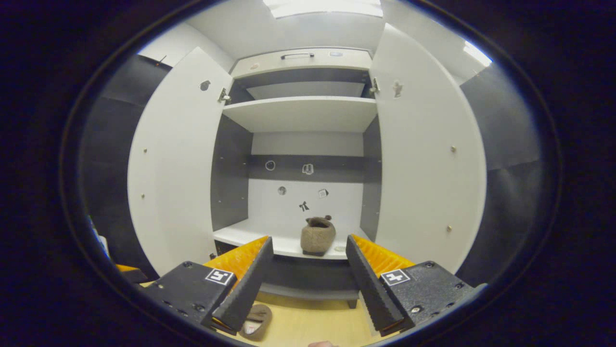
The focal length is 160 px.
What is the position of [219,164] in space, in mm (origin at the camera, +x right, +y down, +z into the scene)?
(-292, -49, 441)

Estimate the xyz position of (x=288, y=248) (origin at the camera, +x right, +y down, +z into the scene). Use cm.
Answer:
(-5.4, 21.5, 36.5)

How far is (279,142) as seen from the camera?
650mm

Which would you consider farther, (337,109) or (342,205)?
(342,205)

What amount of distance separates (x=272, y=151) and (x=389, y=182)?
504 millimetres

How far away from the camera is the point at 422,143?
0.594 feet

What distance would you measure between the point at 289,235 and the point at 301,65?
658 millimetres

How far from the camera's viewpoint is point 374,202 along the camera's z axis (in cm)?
44.3

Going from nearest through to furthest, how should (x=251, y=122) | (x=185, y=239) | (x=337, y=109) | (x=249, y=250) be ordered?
(x=249, y=250) → (x=185, y=239) → (x=337, y=109) → (x=251, y=122)

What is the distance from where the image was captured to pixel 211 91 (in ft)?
1.062

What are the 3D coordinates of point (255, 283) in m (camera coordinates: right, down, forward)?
(-0.039, 0.088, 0.082)

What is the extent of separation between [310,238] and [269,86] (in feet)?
2.037

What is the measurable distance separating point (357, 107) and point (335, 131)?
0.222 m

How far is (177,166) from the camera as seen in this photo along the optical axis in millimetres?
262

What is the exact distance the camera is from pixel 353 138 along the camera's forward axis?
0.607 metres

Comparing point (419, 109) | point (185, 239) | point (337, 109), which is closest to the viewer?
point (419, 109)

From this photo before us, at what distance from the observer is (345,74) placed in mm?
418

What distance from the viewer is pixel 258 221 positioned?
2.093ft

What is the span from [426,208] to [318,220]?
0.964 feet

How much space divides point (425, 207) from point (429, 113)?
0.151 m

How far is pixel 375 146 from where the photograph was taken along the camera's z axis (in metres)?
0.447

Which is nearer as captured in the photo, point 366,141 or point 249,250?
point 249,250
